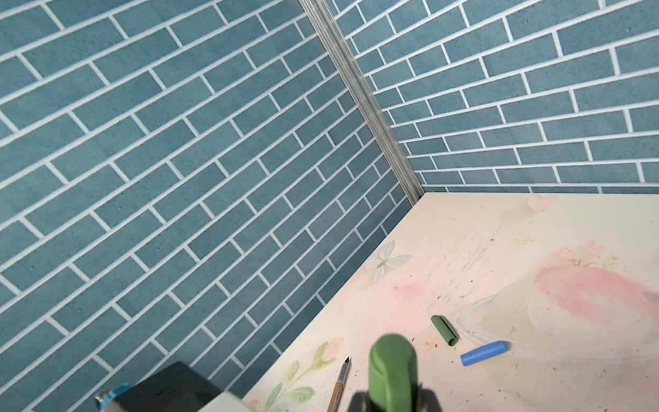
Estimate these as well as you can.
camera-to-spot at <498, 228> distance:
23.4 inches
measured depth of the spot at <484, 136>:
25.0 inches
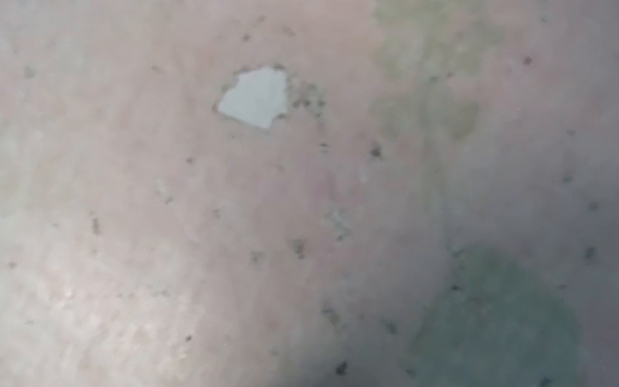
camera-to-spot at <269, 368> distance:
3.7 inches
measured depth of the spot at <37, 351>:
3.8 inches
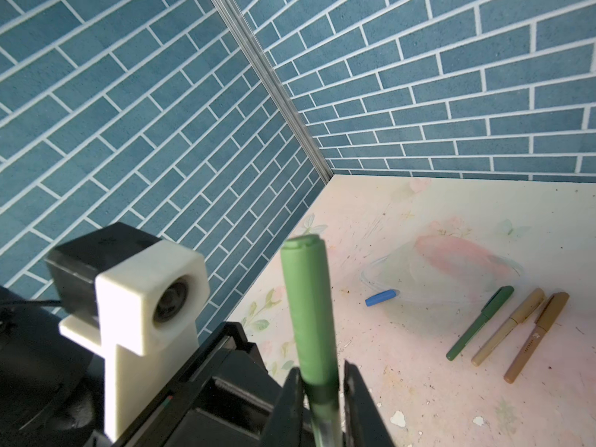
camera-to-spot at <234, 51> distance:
26.4 inches
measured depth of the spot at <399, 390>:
14.0 inches
